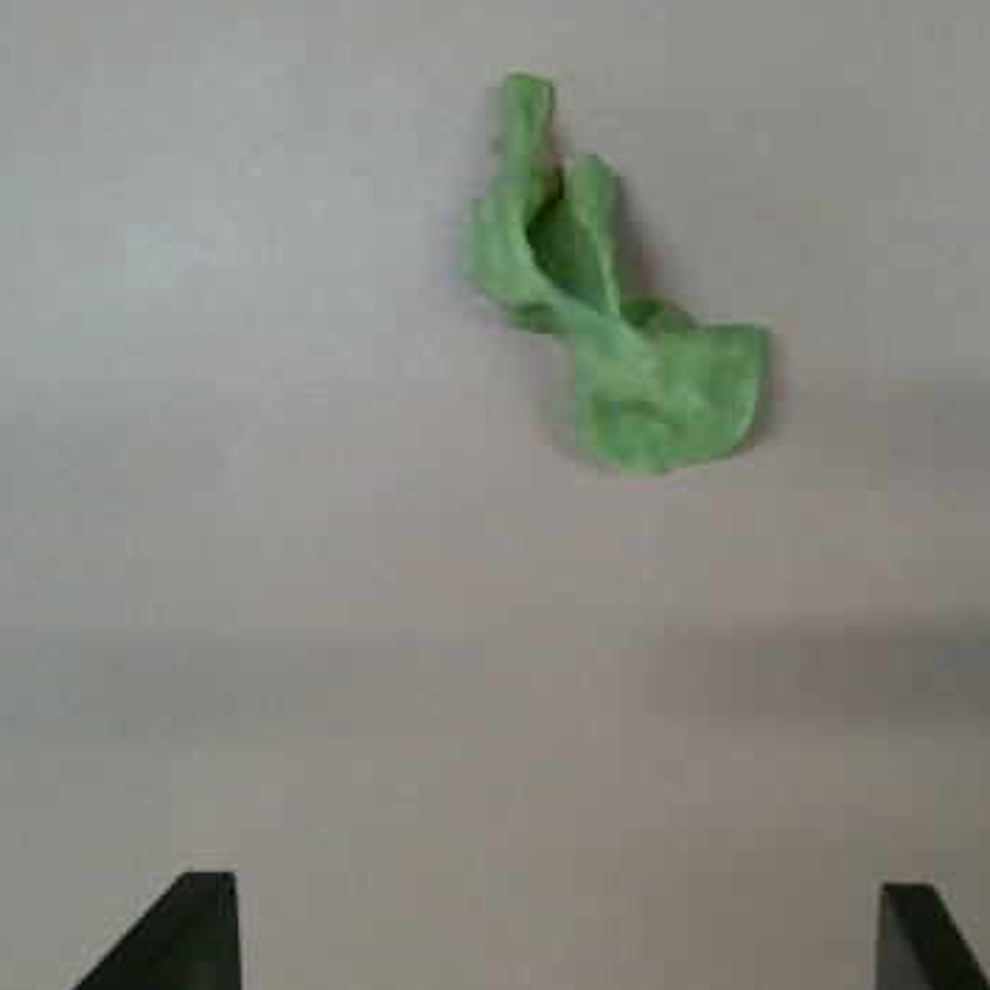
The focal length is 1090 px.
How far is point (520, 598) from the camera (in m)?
0.377
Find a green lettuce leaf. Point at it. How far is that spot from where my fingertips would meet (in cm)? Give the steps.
Where the fingertips would meet: pixel (560, 936), depth ~ 16.4 cm
Green lettuce leaf: pixel (666, 385), depth ~ 32.2 cm
Ahead = object depth - fingertip depth = 32.2 - 16.4 = 15.8 cm
Right of the fingertips ~ 2.1 cm
Down from the fingertips ~ -10.3 cm
Distance = sqrt(ahead**2 + right**2 + down**2) = sqrt(15.8**2 + 2.1**2 + (-10.3)**2) = 19.0 cm
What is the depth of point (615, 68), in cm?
34.2
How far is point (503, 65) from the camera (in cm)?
34.4
